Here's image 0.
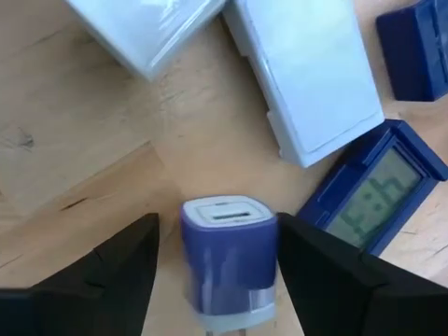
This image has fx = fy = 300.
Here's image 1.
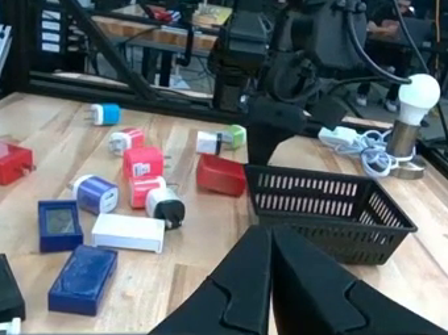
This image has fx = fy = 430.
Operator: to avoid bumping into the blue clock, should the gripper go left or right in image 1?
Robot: right
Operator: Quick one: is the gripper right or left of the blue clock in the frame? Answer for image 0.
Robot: left
